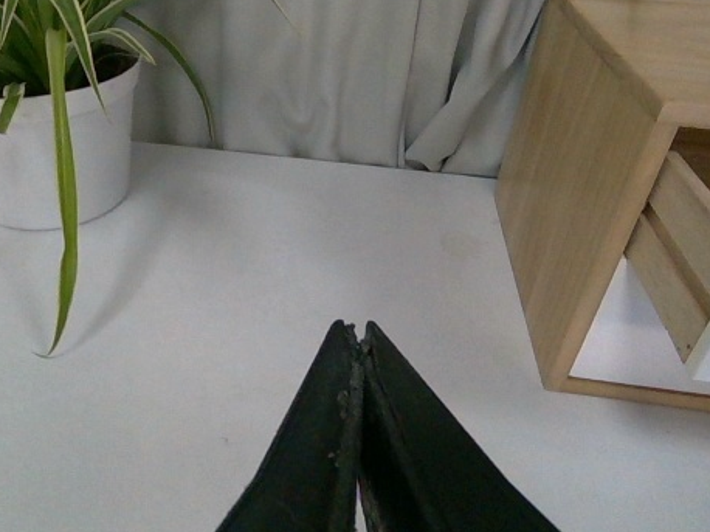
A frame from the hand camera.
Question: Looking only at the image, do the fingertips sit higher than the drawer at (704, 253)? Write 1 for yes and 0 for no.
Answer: 0.

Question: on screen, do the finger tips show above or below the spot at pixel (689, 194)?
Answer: In the shot, the finger tips are below the spot at pixel (689, 194).

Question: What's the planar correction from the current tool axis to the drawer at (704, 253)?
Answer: It's 0.173 m to the right and 0.078 m down in the gripper's frame.

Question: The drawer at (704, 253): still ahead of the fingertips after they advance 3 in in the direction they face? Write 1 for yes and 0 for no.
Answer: 1

